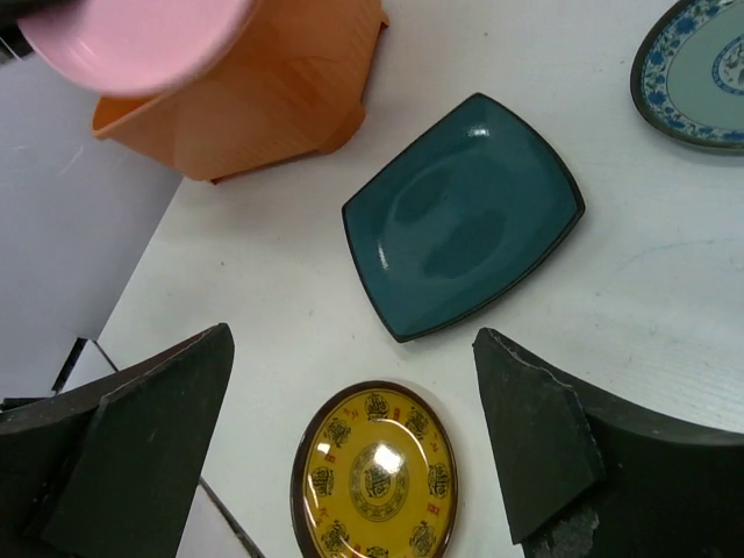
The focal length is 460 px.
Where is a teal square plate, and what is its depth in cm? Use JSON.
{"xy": [469, 209], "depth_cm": 36.9}
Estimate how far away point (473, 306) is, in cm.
32.9
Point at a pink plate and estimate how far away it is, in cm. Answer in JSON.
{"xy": [117, 47], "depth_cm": 31.8}
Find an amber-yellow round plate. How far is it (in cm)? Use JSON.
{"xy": [373, 473], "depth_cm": 34.6}
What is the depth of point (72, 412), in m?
0.077
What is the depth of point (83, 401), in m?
0.083
